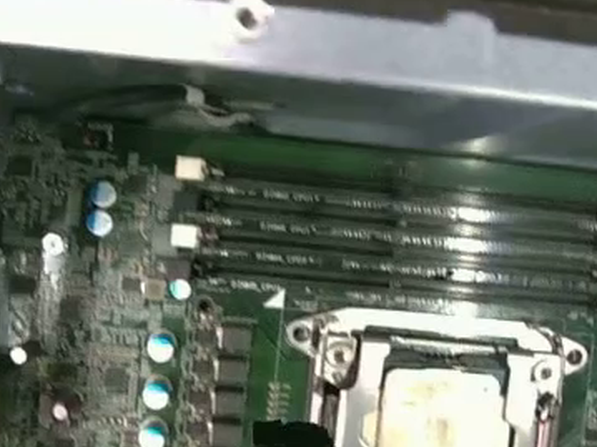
Seen from the camera, of point (584, 130) and the cpu seen at (434, 414) the further one is the cpu seen at (434, 414).
The distance between the lens and point (210, 309) is 21.6 cm.
The estimated distance from the cpu seen at (434, 414) to point (316, 181) is 8.4 cm.
From where the picture was taken, point (280, 0) is about 6.6 cm away.
Between point (316, 181) and point (265, 37), the lens is nearest to point (265, 37).
From the viewpoint of this photo, point (419, 228) is 22.2 cm away.
The distance from the camera to point (137, 348) is 21.2 cm.
